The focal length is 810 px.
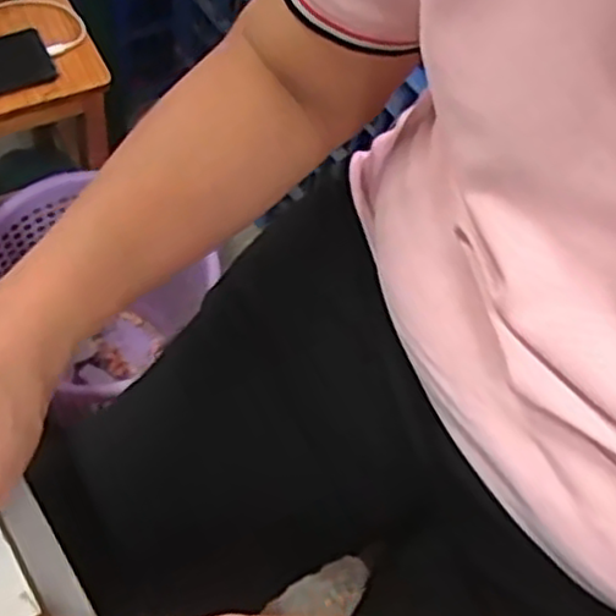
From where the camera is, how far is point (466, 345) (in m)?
0.357

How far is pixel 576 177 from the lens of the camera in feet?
0.907

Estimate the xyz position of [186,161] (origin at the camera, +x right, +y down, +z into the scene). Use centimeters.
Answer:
(-5.3, -6.4, 34.6)

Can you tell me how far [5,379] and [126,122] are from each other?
1107mm

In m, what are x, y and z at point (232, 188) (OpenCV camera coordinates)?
(-0.034, -0.054, 0.365)

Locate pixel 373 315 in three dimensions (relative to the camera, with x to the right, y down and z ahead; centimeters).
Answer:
(3.6, 0.3, 47.3)

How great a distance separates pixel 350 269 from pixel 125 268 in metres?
0.190

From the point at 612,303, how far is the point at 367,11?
5.65 inches

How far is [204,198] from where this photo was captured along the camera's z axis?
0.349 metres

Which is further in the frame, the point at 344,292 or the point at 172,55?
the point at 172,55

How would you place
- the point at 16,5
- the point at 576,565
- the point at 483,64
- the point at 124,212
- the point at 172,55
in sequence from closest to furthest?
the point at 483,64 < the point at 124,212 < the point at 576,565 < the point at 16,5 < the point at 172,55

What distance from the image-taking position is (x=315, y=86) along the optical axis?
37.2cm

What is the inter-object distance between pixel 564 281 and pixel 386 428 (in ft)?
0.592

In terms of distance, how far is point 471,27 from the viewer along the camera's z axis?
27.7 centimetres

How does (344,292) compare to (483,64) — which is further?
(344,292)

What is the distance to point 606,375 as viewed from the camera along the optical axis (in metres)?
0.294

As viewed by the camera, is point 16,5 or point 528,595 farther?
point 16,5

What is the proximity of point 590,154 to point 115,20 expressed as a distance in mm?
1058

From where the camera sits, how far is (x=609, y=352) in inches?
11.46

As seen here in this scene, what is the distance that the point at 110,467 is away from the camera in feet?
1.473

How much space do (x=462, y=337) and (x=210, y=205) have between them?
12.0 cm

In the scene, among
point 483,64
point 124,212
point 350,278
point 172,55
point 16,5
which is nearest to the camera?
point 483,64

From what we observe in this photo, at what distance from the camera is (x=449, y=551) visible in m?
0.465
